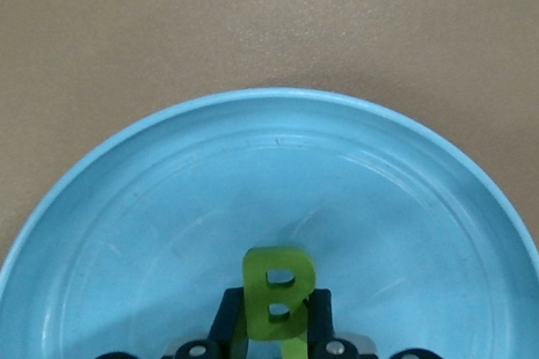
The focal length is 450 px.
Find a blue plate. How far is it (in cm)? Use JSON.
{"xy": [122, 263], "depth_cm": 16.6}
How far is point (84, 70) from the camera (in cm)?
16.5
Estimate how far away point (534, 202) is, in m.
0.176
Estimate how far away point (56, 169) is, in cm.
16.7
